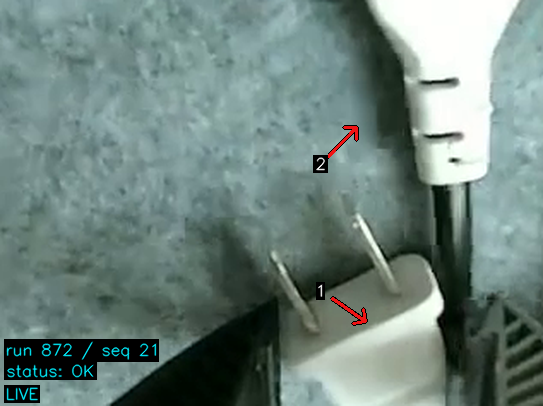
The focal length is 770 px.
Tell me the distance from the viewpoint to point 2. 0.106m
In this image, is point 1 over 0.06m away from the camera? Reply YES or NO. YES
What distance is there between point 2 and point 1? 0.028m
